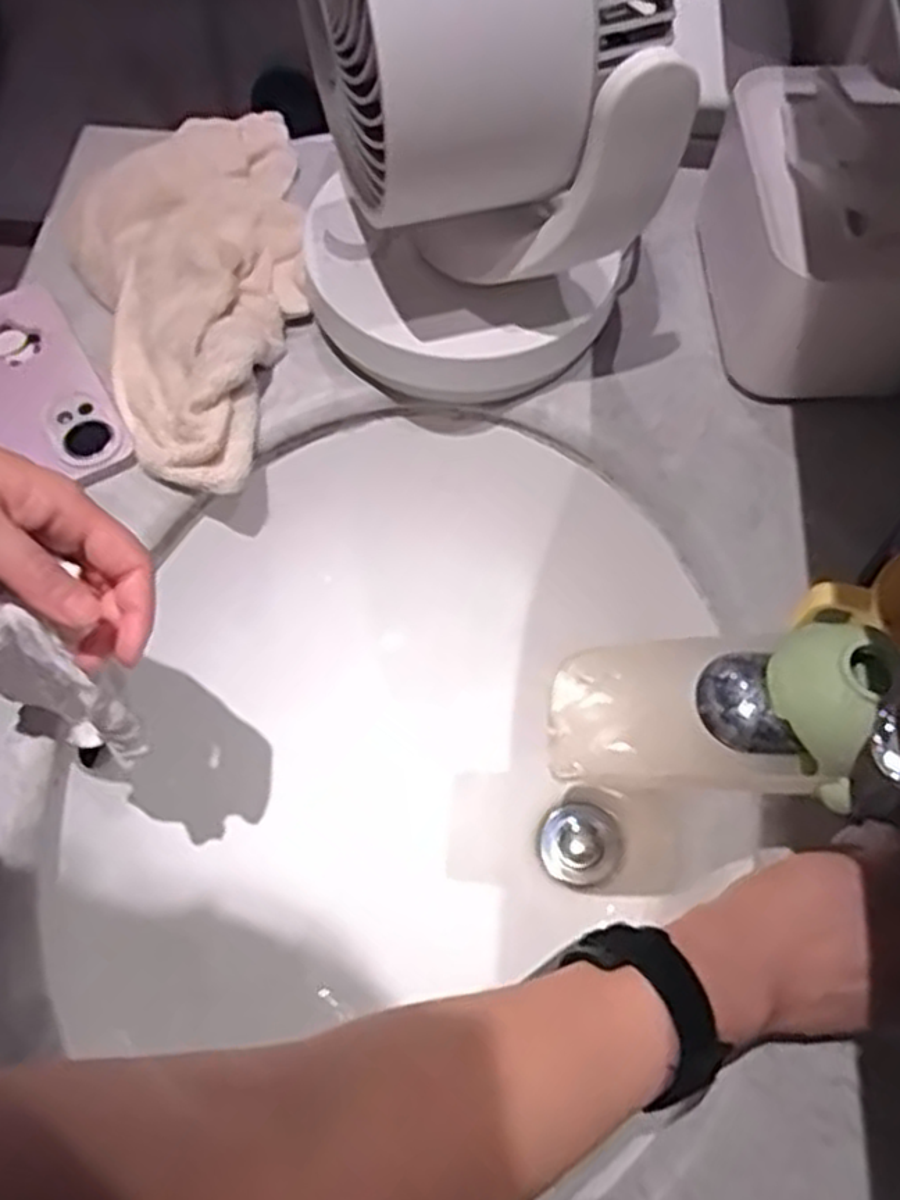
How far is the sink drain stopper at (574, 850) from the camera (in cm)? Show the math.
Edge pixels: (579, 800), (579, 890)
Physical span ≈ 6.0 cm
Apparent span = 890 - 800 = 90 px
Focal length ≈ 950 px
Depth = focal length × physical span / apparent span = 950 × 6.0 / 90 = 63.3 cm
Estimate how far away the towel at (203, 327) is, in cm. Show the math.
Edge pixels: (184, 122), (227, 495)
Physical span ≈ 24.7 cm
Apparent span = √((227 - 184)² + (495 - 122)²) = 375 px
Depth = focal length × physical span / apparent span = 950 × 24.7 / 375 = 62.6 cm
